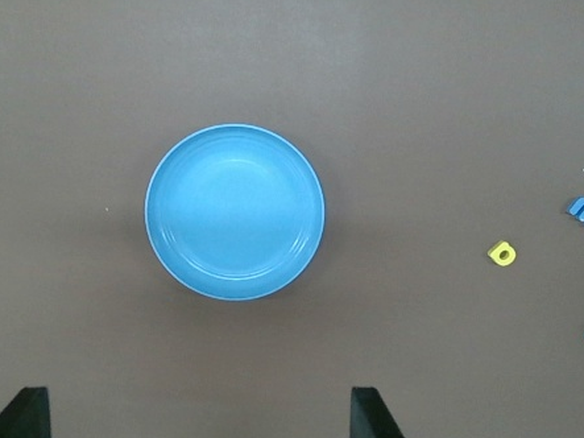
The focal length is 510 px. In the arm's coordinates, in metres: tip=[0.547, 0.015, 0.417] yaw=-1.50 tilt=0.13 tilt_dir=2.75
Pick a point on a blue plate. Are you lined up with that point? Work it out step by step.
Blue plate: at (233, 205)
Spot straight below the gripper: (245, 185)
Offset right in the image ~ -0.014 m
Offset up in the image ~ -0.022 m
Image right, in the arm's axes = (cos(yaw), sin(yaw)) = (cos(-1.50), sin(-1.50)) = (0.071, -0.997)
Image up, in the arm's axes = (-sin(yaw), cos(yaw)) = (0.997, 0.071)
Move = offset right * image right + offset up * image up = -0.014 * (0.071, -0.997) + (-0.022) * (0.997, 0.071) = (-0.023, 0.012) m
New position = tip + move = (0.547, 0.015) + (-0.023, 0.012) = (0.524, 0.027) m
Distance to move = sqrt((-0.023)**2 + 0.012**2) = 0.026 m
Lined up (within 0.02 m)? 0.026 >= 0.02, so no
